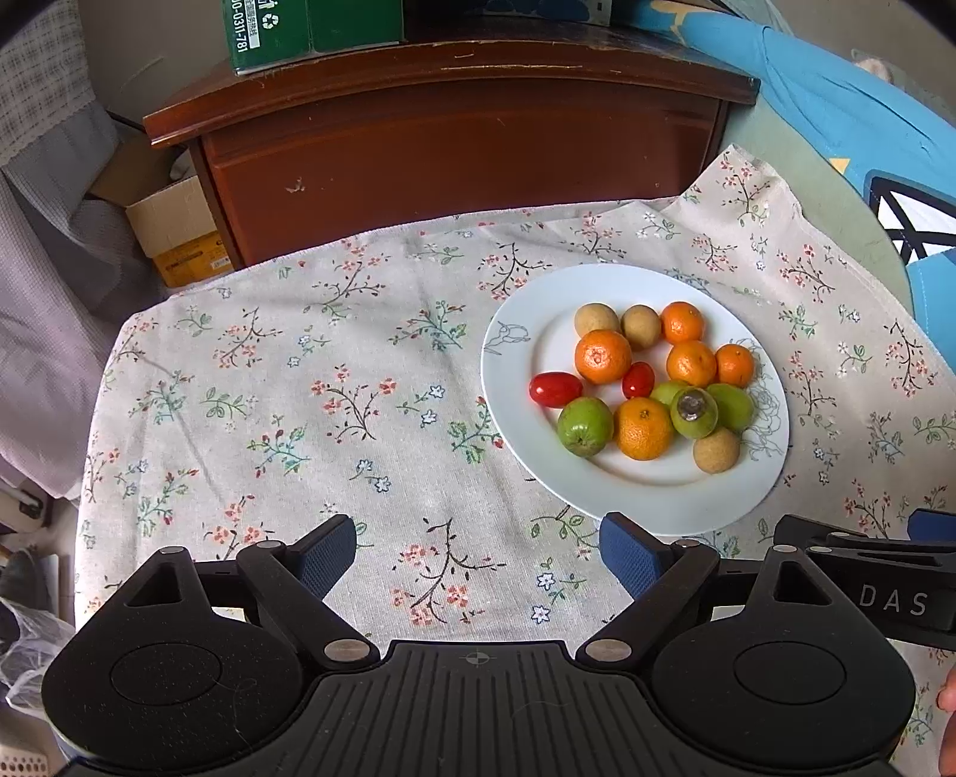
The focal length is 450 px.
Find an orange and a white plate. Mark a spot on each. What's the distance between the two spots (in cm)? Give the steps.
Orange: at (602, 354), depth ≈ 24.6 cm
White plate: at (665, 495), depth ≈ 21.4 cm
Offset in the image plane ≈ 8.0 cm
Depth offset = 24.6 − 21.4 = 3.2 cm
Straight-line distance = √(offset in the image plane² + depth offset²) = √(8.0² + 3.2²) = 8.6 cm
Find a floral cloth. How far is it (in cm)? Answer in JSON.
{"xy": [300, 389], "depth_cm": 26.8}
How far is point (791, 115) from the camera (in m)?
0.24
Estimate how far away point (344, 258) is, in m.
0.33
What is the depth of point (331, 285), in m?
0.32
